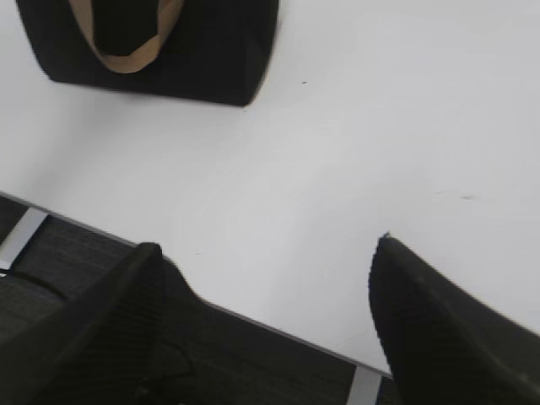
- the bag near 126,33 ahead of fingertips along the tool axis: 34.4cm
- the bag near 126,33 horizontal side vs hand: left
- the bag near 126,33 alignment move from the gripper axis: left: 13.3cm, up: 4.1cm
